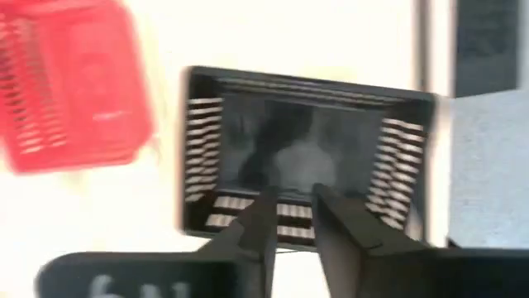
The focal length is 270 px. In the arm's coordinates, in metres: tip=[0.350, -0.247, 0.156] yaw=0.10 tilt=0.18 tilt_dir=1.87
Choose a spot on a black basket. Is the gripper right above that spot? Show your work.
Black basket: pixel (302, 149)
Going straight down, the gripper lands at: (285, 142)
Error right in the image ~ 0.015 m
Error up in the image ~ -0.007 m
Image right, in the arm's axes = (cos(yaw), sin(yaw)) = (cos(0.10), sin(0.10)) = (0.995, 0.100)
Image up, in the arm's axes = (-sin(yaw), cos(yaw)) = (-0.100, 0.995)
Move = error right * image right + error up * image up = 0.015 * (0.995, 0.100) + (-0.007) * (-0.100, 0.995) = (0.016, -0.005) m
Goal = tip + move = (0.350, -0.247) + (0.016, -0.005) = (0.366, -0.252) m
Distance to move = sqrt(0.016**2 + (-0.005)**2) = 0.017 m
Lined up (within 0.02 m)? 0.017 < 0.02, so yes
